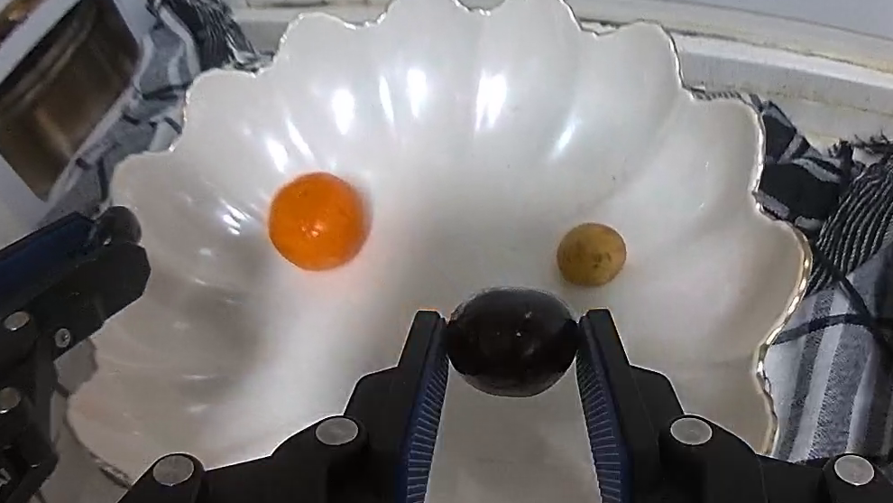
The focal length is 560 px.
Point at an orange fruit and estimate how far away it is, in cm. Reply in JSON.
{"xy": [318, 221], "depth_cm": 22.5}
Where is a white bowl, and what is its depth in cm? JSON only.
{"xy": [468, 116], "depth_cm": 27.6}
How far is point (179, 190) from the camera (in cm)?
23.2
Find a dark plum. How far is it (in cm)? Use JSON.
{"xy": [512, 339], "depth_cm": 10.4}
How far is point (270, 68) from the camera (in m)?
0.262
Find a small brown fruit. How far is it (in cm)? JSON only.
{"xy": [592, 252], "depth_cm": 21.2}
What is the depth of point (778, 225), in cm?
16.7
